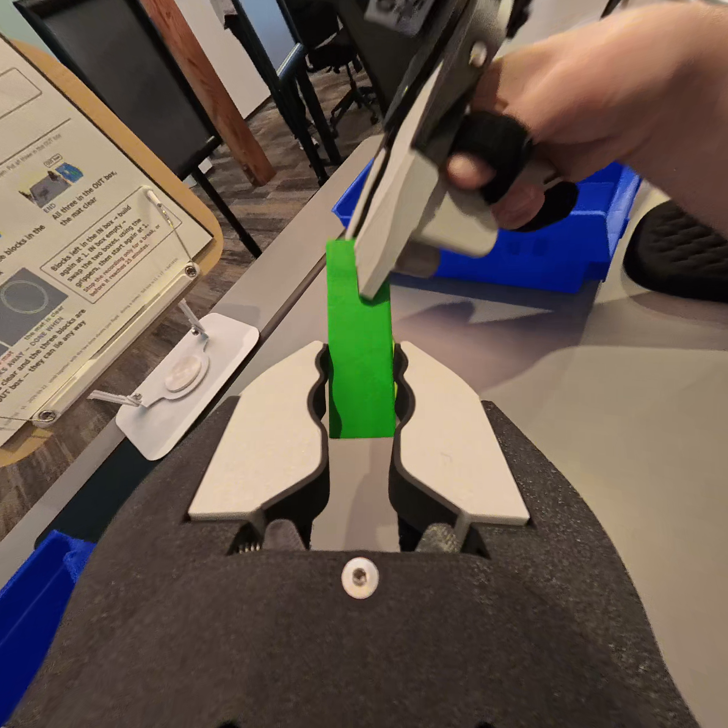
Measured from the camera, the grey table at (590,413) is 0.25 m away.
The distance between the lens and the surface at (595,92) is 0.13 m.
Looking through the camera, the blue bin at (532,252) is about 0.29 m away.
